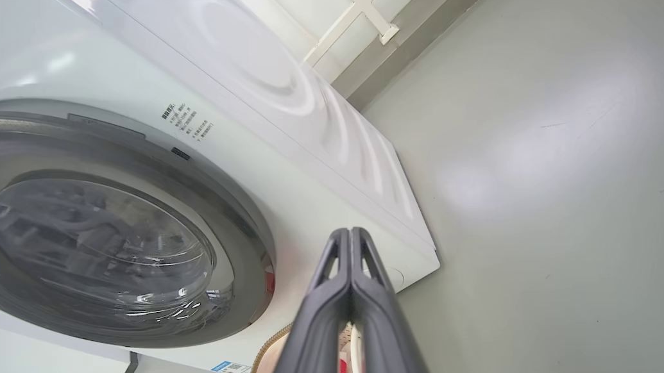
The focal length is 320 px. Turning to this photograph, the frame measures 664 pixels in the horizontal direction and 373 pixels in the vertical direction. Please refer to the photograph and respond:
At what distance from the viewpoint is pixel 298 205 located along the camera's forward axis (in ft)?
1.471

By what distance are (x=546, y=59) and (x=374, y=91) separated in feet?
2.016

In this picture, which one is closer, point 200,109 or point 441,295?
point 200,109

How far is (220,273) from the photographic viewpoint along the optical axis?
1.594 feet

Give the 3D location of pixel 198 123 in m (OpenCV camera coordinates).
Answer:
(-0.151, -0.071, 0.365)

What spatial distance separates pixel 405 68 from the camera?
1179 mm

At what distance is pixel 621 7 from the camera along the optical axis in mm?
623

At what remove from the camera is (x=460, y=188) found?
68.0 centimetres

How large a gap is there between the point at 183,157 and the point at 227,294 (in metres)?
0.237

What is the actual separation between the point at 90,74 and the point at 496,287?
0.615m

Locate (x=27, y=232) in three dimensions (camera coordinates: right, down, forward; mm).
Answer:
(-454, 69, 458)

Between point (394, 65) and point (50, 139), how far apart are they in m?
1.065

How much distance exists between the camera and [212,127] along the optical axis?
0.369 meters

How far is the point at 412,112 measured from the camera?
0.989m

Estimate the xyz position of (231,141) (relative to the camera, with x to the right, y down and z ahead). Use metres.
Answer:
(-0.119, -0.052, 0.382)

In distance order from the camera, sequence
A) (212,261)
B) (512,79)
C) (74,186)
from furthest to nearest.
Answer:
(512,79), (212,261), (74,186)

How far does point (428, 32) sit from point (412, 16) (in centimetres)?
12.4

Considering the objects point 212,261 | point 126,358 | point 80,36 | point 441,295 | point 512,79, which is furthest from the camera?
point 126,358

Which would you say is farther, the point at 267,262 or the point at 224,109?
the point at 267,262

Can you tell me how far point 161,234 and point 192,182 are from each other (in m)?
0.209

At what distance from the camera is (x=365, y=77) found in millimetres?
1207

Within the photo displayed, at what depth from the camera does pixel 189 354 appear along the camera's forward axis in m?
0.696

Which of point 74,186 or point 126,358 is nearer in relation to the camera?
point 74,186
